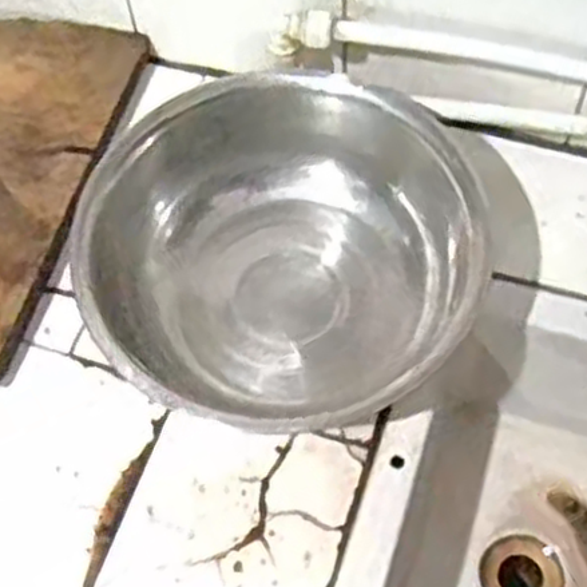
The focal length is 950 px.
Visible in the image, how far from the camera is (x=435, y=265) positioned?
75.5 centimetres

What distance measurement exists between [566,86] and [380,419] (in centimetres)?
30.9

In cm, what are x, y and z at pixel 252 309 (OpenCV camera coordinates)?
(-3.5, 1.3, 79.8)

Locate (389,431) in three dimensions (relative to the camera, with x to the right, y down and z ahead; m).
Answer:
(0.075, 0.107, 0.740)

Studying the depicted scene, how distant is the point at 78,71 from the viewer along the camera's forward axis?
2.834 ft

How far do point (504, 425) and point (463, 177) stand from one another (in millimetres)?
283

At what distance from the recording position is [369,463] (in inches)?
28.58

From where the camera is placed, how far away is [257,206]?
822 mm

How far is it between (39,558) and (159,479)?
0.104m

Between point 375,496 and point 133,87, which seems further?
point 133,87

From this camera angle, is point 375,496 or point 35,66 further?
point 35,66

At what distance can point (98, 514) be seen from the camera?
2.358 ft

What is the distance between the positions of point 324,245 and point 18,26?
36.5 centimetres

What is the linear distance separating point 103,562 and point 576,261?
1.452 ft

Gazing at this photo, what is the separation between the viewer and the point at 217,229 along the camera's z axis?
0.819 metres

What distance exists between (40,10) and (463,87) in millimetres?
409

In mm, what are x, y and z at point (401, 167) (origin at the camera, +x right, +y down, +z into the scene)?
(84, -97, 735)

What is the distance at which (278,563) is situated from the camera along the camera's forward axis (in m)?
0.695

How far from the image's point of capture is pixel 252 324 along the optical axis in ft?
2.597

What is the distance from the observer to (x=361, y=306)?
2.572ft
